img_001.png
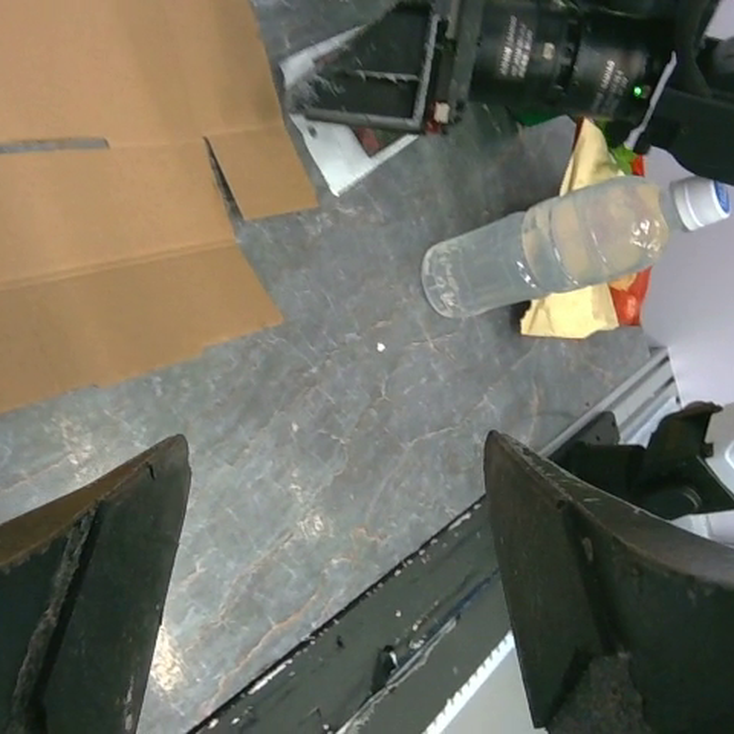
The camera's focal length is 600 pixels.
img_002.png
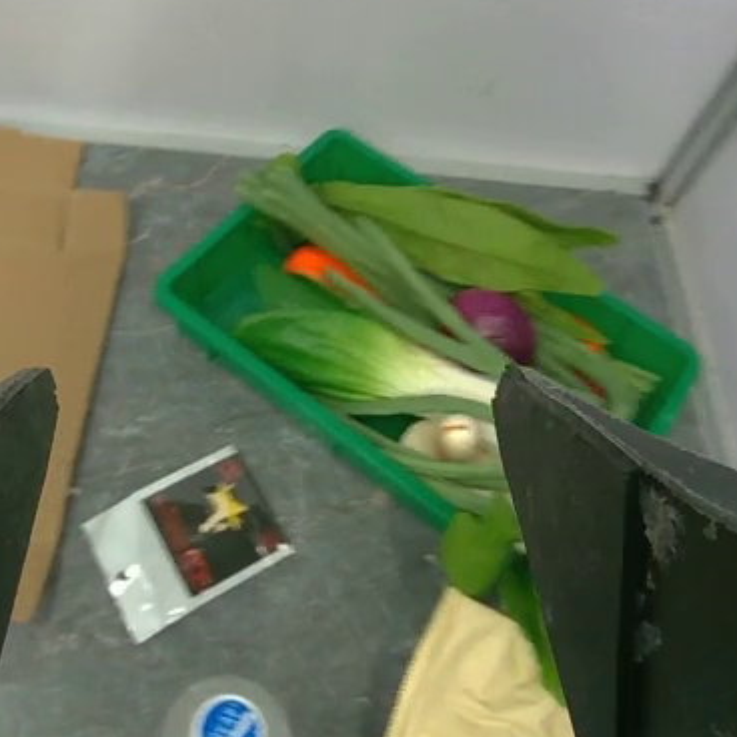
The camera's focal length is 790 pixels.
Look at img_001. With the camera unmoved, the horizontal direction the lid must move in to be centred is left.
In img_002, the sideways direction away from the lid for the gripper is right.
